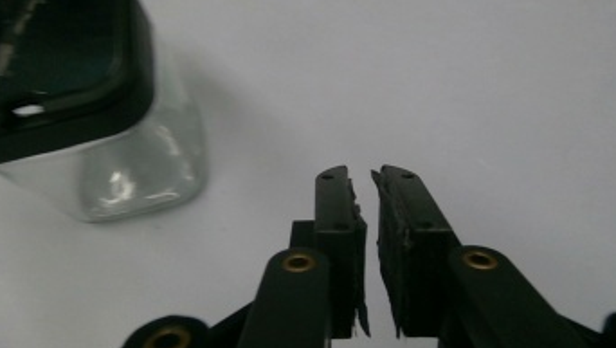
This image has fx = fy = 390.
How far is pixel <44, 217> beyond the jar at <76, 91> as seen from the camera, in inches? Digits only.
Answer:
2.8
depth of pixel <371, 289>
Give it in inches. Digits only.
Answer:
7.1
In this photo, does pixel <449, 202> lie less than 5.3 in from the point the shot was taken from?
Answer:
no
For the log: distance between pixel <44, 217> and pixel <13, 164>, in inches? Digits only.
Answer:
2.7
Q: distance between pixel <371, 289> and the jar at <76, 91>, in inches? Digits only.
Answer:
5.7
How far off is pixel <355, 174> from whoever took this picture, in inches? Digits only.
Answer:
8.2
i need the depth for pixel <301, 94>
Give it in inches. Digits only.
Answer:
9.4
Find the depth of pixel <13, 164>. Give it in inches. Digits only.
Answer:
6.3
